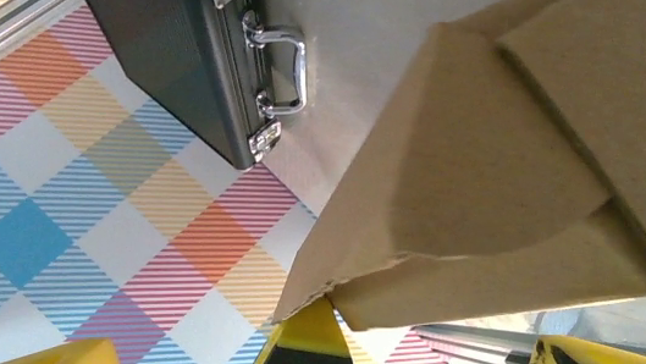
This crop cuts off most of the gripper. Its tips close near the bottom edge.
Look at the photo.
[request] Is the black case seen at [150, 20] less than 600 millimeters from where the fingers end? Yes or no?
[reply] yes
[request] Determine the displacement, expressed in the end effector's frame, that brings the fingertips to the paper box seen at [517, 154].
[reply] right 34 millimeters / up 39 millimeters / forward 10 millimeters
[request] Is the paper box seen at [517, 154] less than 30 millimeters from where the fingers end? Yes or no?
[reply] no
